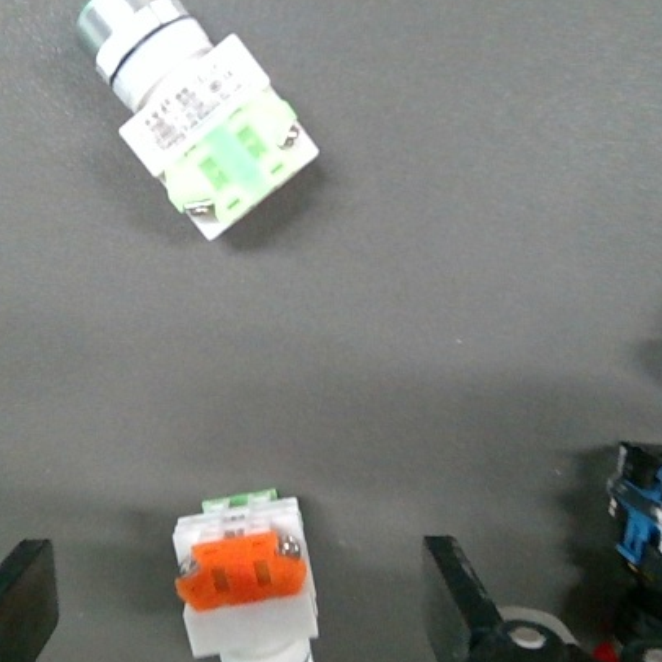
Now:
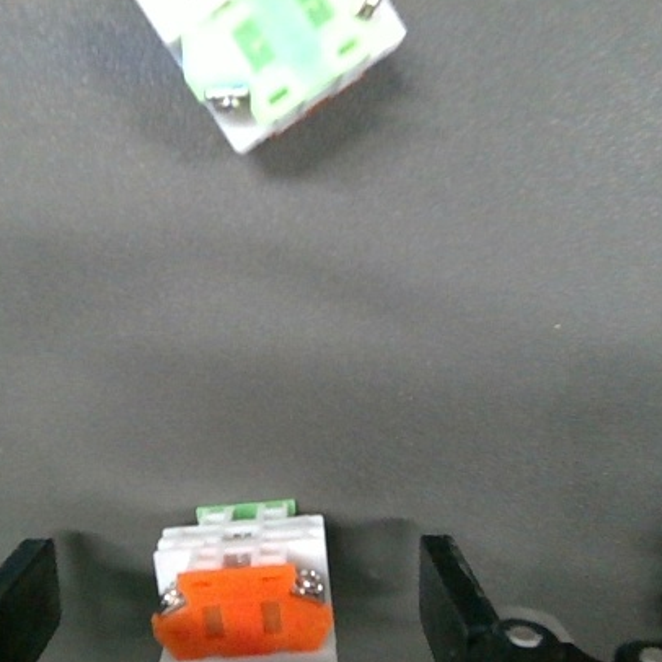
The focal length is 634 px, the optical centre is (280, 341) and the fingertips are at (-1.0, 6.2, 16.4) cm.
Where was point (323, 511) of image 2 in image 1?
[297, 494]
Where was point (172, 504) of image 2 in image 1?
[183, 499]
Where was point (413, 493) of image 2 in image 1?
[365, 475]
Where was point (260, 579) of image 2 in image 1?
[251, 545]
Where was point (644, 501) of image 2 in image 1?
[542, 467]
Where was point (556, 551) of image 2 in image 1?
[479, 511]
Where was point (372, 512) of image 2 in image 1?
[335, 492]
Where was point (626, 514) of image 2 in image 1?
[529, 478]
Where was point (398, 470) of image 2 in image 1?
[352, 460]
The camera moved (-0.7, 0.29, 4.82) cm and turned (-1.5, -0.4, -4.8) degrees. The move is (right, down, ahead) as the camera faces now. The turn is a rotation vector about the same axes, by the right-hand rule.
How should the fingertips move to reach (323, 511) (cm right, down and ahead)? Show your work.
Match in image 1: (297, 494)
Lens distortion: small
Corrected for the turn = (297, 494) rotated by (1.5, 0.4, 4.8) degrees = (289, 478)
Shift in x = 289 - 323 = -34 px
Pixels from centre = 289 - 280 = 9 px
Depth = (focal length * move right - pixels from centre * move ahead) / shift = (634 * (-0.7) - 9 * 4.82) / (-34) = (-443.8 - 43.38) / (-34) = -487.18 / (-34) = 14.3 cm
Right of the camera = (x - centre x) * depth / focal length = (323 - 280) * 14.3 / 634 = 1.0 cm
Down from the camera = (y - centre y) * depth / focal length = (511 - 341) * 14.3 / 634 = 3.8 cm
Offset = (right, down, depth) - fingertips = (1.0, 3.8, 14.3) - (-1.0, 6.2, 16.4) = (2.0, -2.4, -2.1) cm
Between the fingers? no
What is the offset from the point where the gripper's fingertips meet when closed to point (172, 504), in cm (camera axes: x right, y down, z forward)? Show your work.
Match in image 1: (183, 499)
Lens distortion: small
Corrected for the turn = (183, 499) rotated by (1.5, 0.4, 4.8) degrees = (176, 473)
Shift in y = 473 - 504 = -31 px
Pixels from centre = 473 - 341 = 132 px
Depth = (focal length * move down - pixels from centre * move ahead) / shift = (634 * 0.29 - 132 * 4.82) / (-31) = (183.86 - 636.24) / (-31) = -452.38 / (-31) = 14.6 cm
Right of the camera = (x - centre x) * depth / focal length = (172 - 280) * 14.6 / 634 = -2.5 cm
Down from the camera = (y - centre y) * depth / focal length = (504 - 341) * 14.6 / 634 = 3.8 cm
Offset = (right, down, depth) - fingertips = (-2.5, 3.8, 14.6) - (-1.0, 6.2, 16.4) = (-1.5, -2.4, -1.8) cm
Between the fingers? no
